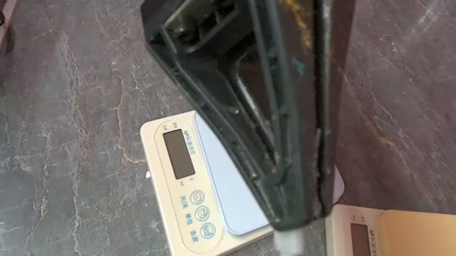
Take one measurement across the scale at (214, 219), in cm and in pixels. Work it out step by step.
Real span ≈ 13.6 cm
Edges: (163, 118), (226, 254)
Span in pixels = √((226 − 163)² + (254 − 118)²) = 150 px
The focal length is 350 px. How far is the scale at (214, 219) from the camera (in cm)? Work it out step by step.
Distance from the camera = focal length × real span ÷ span in pixels = 350 × 13.6 ÷ 150 = 31.7 cm
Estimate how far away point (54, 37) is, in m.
0.387
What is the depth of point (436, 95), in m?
0.507
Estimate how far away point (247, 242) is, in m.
0.311
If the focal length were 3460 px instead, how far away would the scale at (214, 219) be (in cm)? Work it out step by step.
Distance from the camera = focal length × real span ÷ span in pixels = 3460 × 13.6 ÷ 150 = 313.7 cm
